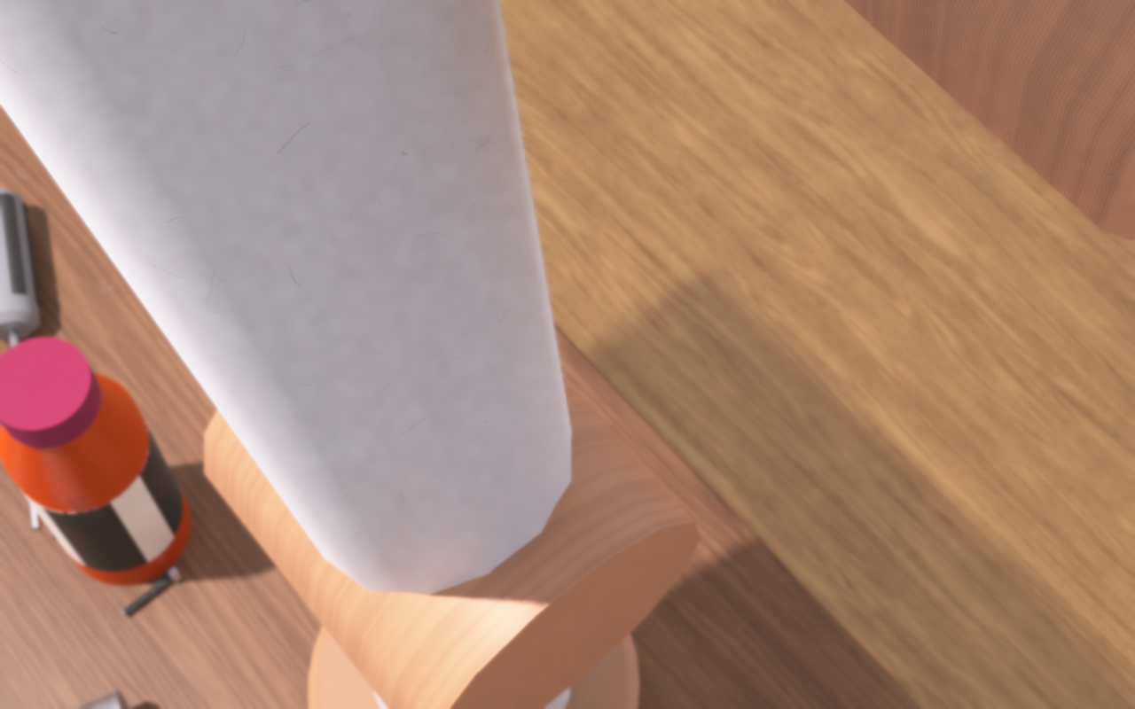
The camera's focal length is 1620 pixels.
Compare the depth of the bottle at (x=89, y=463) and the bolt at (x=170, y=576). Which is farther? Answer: the bolt
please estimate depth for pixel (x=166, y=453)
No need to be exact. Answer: 59 cm
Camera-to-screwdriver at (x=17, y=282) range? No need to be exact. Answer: 60 cm
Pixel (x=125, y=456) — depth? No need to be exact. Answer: 50 cm
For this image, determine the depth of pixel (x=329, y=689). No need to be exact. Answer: 51 cm
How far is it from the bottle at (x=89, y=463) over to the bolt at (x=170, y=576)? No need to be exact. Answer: 9 cm
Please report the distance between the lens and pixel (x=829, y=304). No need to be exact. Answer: 164 cm
